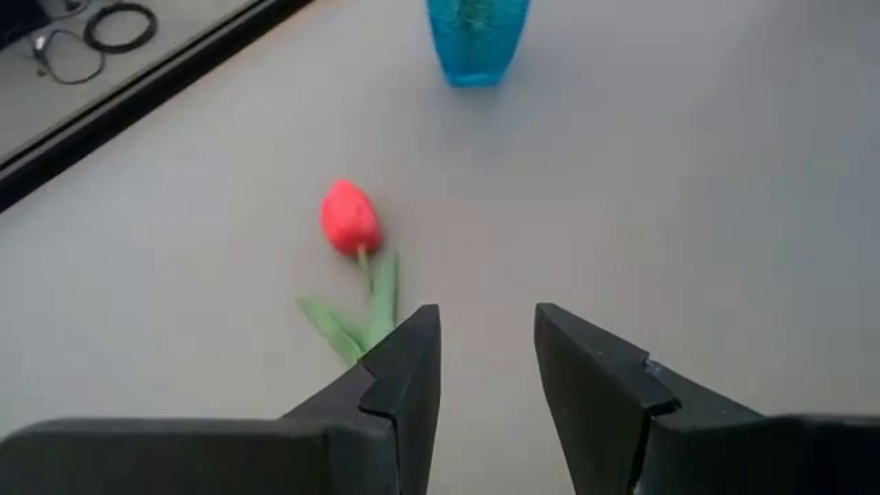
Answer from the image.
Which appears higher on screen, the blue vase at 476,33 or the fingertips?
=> the blue vase at 476,33
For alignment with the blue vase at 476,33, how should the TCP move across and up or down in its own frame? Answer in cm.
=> 1.0 cm right, then 9.1 cm up
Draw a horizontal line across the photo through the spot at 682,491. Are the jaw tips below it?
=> no
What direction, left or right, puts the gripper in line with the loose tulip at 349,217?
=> left
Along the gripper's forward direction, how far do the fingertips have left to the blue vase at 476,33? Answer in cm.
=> 22.5 cm
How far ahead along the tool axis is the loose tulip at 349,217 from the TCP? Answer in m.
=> 0.152 m
